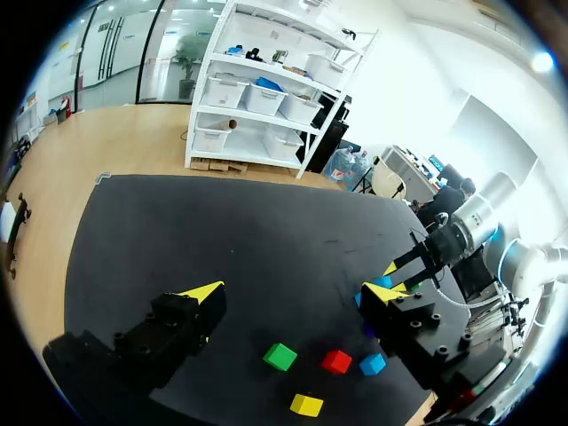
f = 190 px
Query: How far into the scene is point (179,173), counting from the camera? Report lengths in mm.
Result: 1346mm
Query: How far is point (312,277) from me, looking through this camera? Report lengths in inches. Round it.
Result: 13in
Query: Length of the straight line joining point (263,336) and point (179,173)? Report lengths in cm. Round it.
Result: 154cm
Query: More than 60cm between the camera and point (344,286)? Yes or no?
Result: no
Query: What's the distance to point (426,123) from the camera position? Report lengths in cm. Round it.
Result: 247cm
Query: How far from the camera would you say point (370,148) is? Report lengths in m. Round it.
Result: 2.72m
